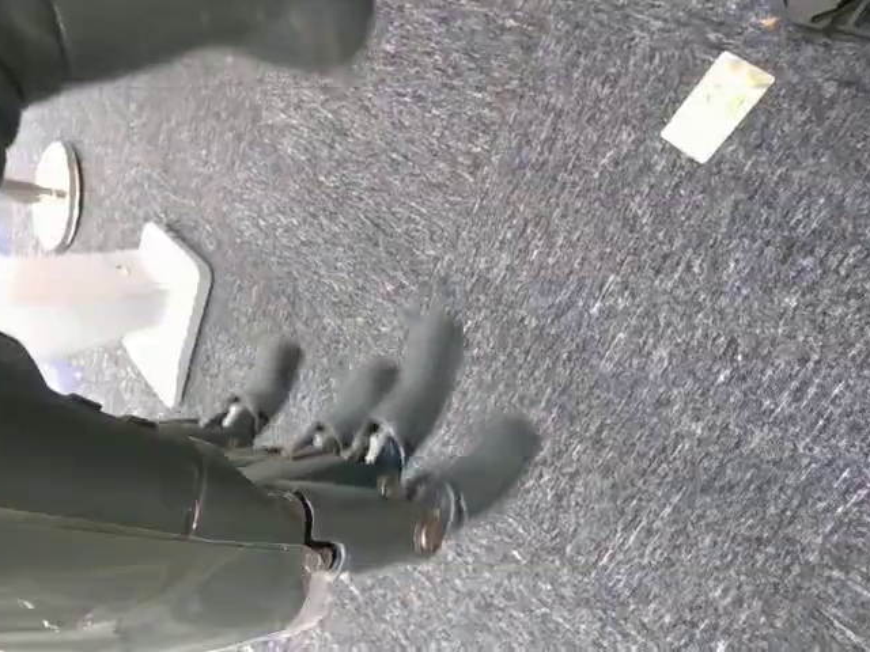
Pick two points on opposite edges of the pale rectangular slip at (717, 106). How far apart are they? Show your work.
True size ≈ 5.6 cm
Opposite edges: (693, 89), (740, 124)
Apparent size = √((740 - 693)² + (124 - 89)²) = 59 px
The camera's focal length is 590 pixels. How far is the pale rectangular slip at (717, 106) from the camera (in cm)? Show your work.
Depth = focal length · true size / apparent size = 590 · 5.6 / 59 = 56.0 cm
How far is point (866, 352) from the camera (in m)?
0.484
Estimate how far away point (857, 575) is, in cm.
49.3
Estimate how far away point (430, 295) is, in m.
0.773
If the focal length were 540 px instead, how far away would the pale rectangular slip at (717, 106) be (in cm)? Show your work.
Depth = focal length · true size / apparent size = 540 · 5.6 / 59 = 51.3 cm
